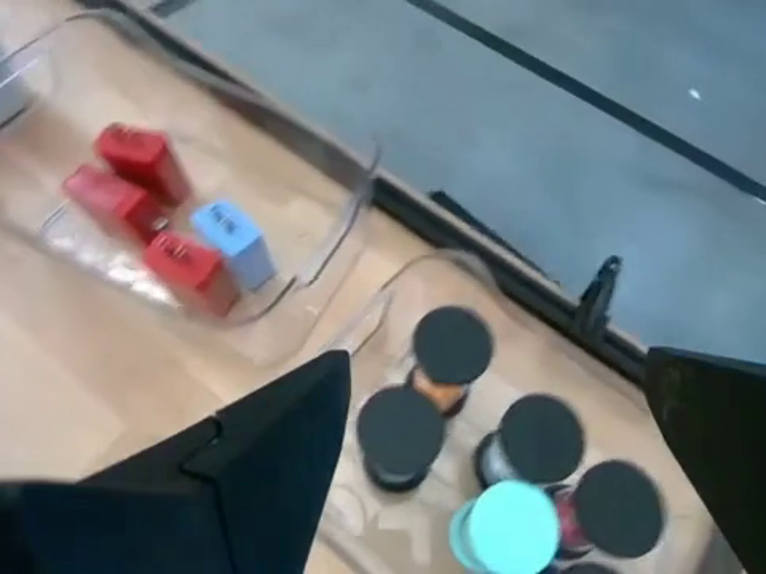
1. Taking the teal disc as the fixed target, in which direction, right or left, must the pale-blue cube at pixel 230,239 travel within the frame?
[A] right
[B] left
[A]
2. Should the pale-blue cube at pixel 230,239 go down or up in the frame in order to reach the teal disc?
[A] down
[B] up
[A]
3. I need the teal disc at the red blocks. Do I move it left or right in the picture?
[A] right
[B] left
[B]
4. To reach the black round caps, which way would the pale-blue cube at pixel 230,239 need to slide across the image, right or left?
[A] left
[B] right
[B]
5. Tell me: is the red blocks closer to or farther from the camera than the teal disc?
[A] closer
[B] farther
[B]
